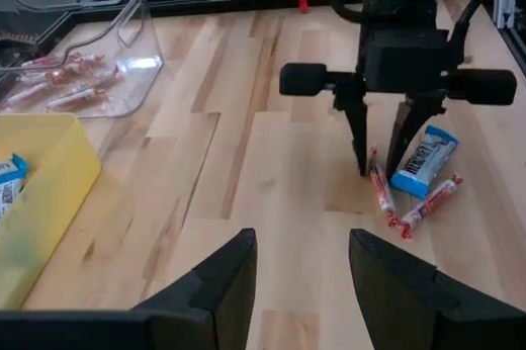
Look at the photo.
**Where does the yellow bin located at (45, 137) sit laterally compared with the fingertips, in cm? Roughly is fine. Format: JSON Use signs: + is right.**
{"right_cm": -27}

